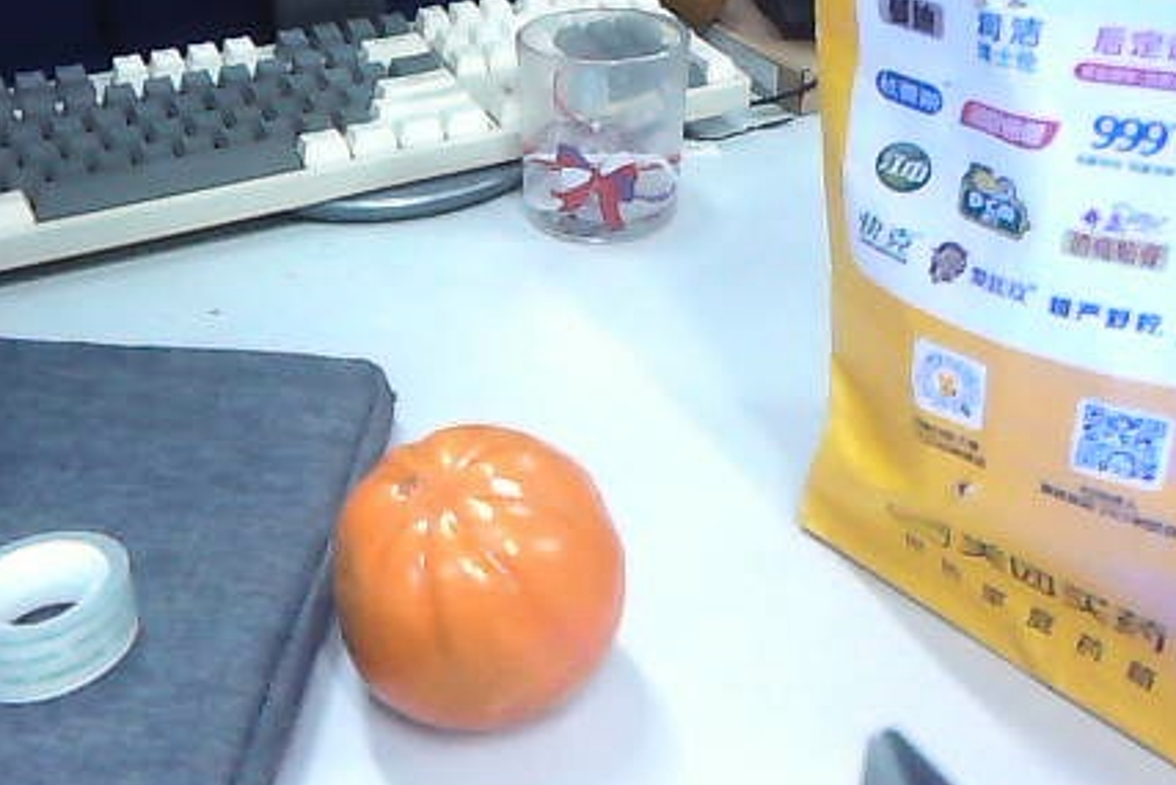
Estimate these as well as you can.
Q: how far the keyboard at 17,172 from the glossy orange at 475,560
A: approx 35.3 cm
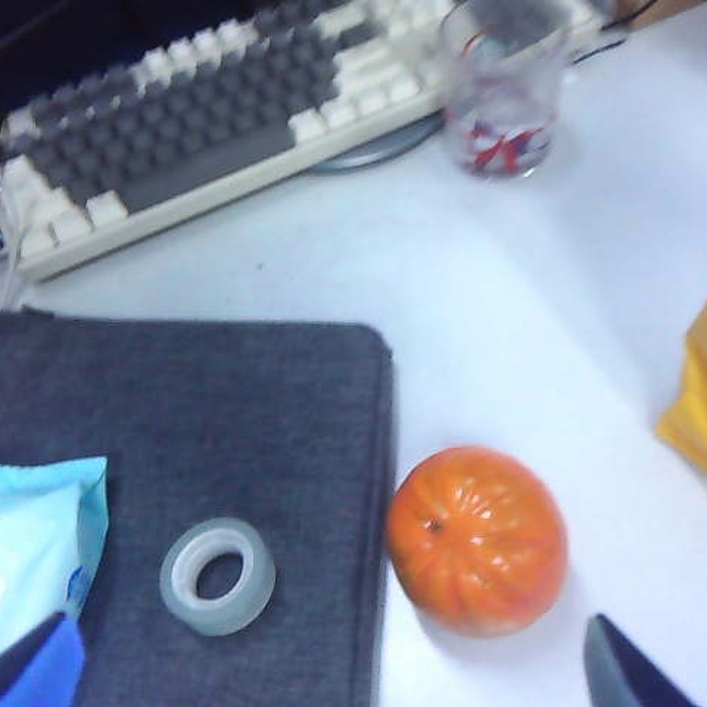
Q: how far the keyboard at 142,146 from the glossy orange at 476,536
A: approx 34.5 cm
